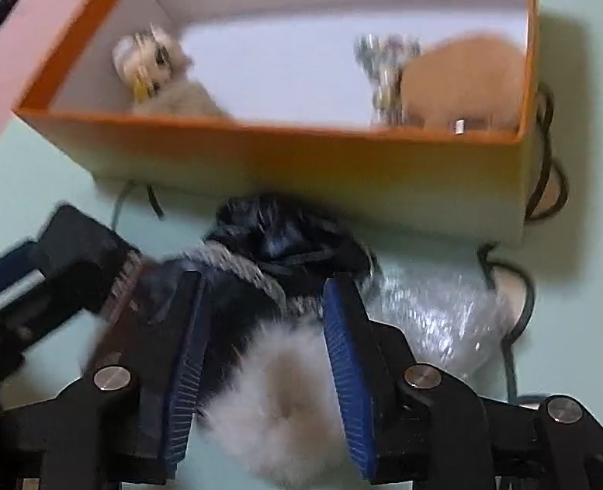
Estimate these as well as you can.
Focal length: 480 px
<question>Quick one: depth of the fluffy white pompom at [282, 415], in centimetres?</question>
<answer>14.3 cm</answer>
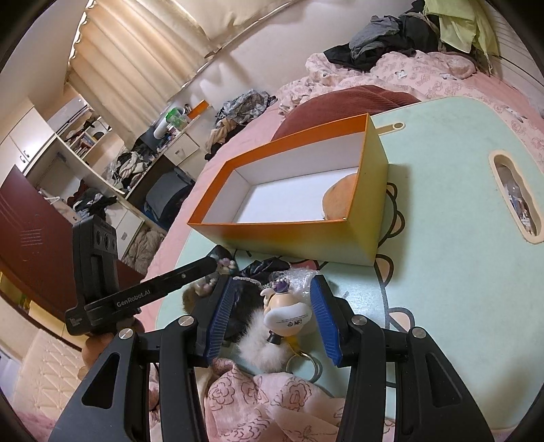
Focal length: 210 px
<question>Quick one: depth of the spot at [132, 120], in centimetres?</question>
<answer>131.6 cm</answer>
